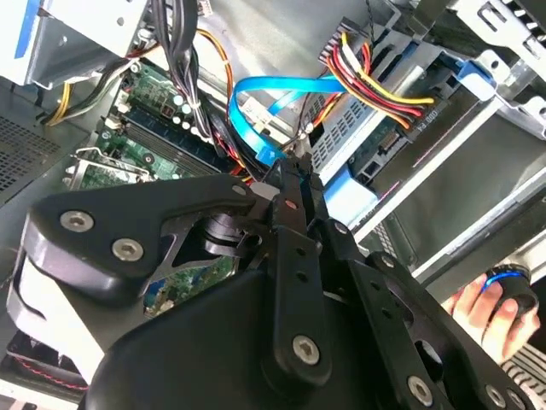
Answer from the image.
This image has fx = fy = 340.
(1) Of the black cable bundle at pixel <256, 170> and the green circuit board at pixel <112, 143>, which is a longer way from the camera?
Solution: the green circuit board
